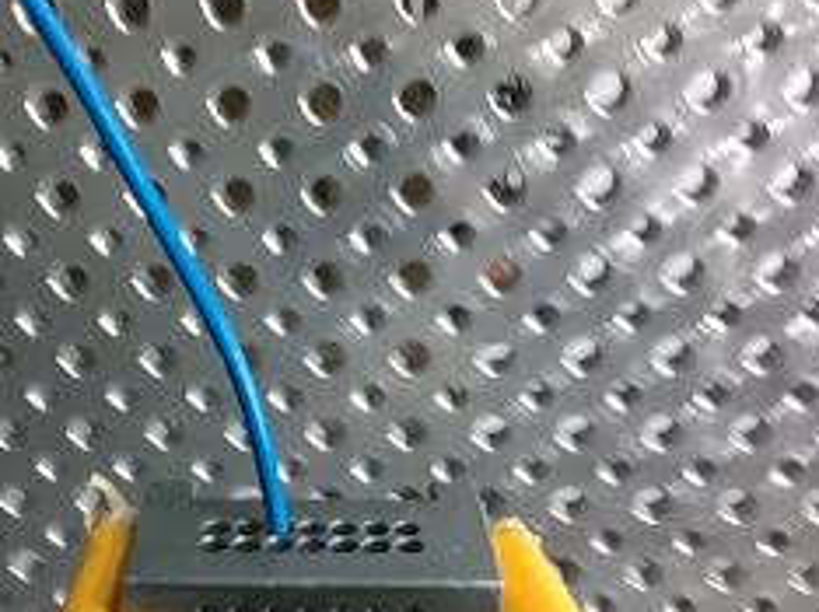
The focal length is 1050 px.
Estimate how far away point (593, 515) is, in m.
0.262
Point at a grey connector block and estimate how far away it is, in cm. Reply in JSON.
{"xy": [358, 589], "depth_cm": 12.7}
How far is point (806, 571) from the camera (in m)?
0.267
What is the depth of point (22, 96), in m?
0.231
